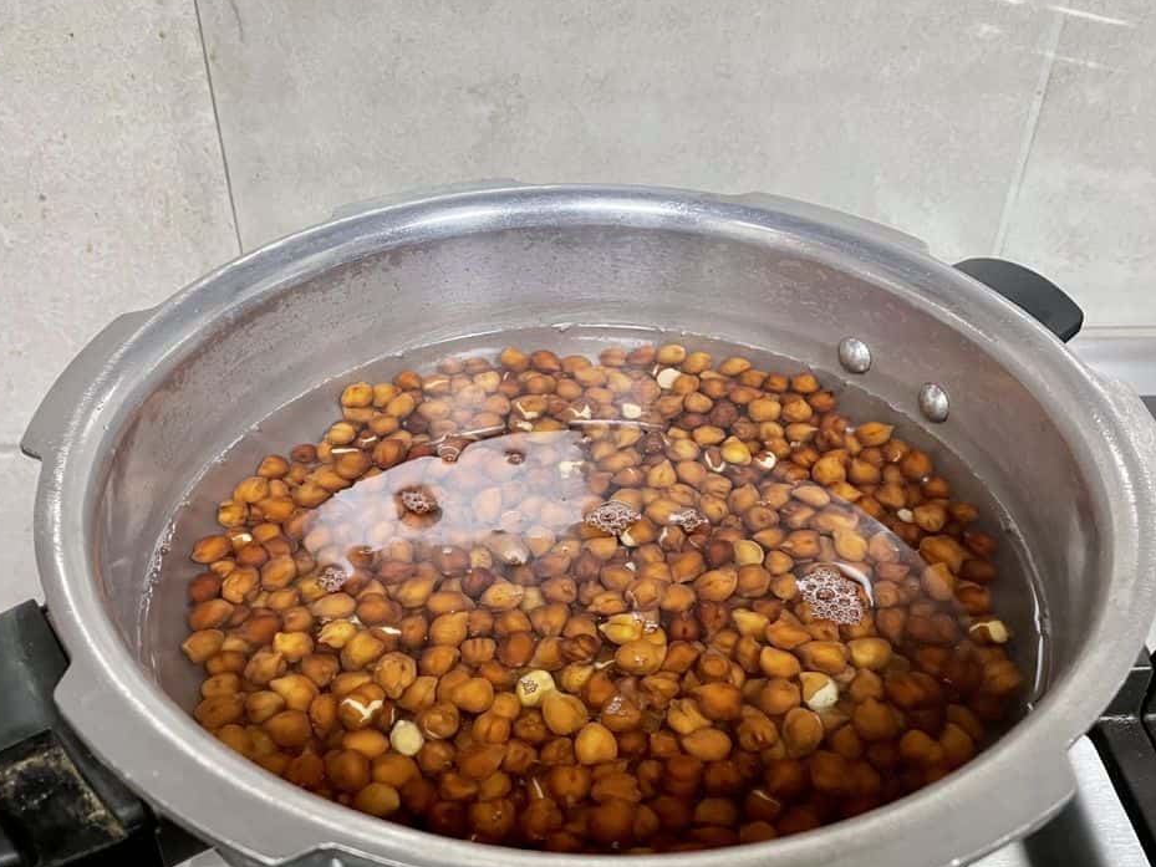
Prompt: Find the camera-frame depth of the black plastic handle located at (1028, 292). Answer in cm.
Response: 44.2 cm or so.

